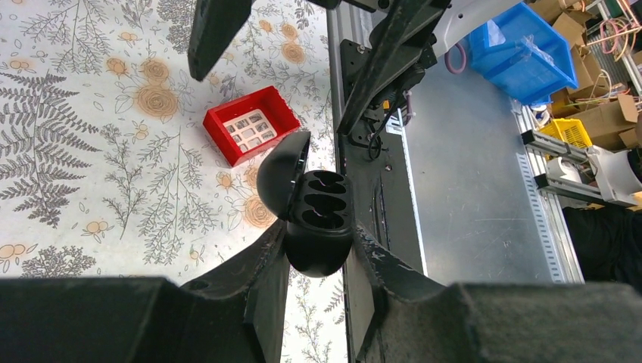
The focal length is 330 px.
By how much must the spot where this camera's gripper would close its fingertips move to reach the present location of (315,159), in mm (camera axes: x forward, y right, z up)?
(300, -8, 53)

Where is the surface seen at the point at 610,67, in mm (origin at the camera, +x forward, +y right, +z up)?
(3096, 2766, 1128)

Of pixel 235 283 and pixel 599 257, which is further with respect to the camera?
pixel 599 257

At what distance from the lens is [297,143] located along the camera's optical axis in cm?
12.1

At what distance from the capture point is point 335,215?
113 mm

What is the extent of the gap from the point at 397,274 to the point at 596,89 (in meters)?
3.767

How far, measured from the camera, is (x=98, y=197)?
30.9 cm

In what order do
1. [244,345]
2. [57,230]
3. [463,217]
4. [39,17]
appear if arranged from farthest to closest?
[463,217] → [39,17] → [57,230] → [244,345]

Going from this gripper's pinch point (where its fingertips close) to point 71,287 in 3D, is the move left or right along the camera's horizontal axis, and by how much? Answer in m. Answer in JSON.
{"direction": "left", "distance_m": 0.024}

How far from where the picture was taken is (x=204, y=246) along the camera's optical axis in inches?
13.41

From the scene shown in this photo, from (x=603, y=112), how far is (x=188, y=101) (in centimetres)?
330.8

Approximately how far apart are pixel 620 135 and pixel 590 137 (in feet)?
0.626

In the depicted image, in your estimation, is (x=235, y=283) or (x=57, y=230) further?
(x=57, y=230)

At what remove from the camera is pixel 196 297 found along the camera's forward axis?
4.2cm

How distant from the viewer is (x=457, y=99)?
26.64 inches

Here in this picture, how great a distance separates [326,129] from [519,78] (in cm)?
54.9

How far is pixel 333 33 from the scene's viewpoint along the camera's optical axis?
1.829ft

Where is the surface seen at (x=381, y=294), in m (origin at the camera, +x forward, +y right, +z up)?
(0.065, 0.012, -0.022)

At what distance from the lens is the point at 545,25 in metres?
0.764

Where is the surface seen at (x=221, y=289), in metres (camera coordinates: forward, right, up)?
(0.070, -0.022, -0.022)

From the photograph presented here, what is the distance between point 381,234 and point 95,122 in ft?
1.202

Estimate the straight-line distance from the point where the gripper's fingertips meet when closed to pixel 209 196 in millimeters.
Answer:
246

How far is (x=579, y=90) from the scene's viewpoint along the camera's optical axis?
9.446 feet

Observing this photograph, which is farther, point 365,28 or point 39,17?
point 365,28

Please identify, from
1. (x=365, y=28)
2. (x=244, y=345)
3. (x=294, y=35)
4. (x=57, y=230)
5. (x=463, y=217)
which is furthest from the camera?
(x=365, y=28)

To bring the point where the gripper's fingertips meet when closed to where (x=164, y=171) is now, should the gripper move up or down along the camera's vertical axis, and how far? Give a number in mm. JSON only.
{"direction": "up", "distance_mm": 33}

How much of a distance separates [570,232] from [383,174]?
0.592m
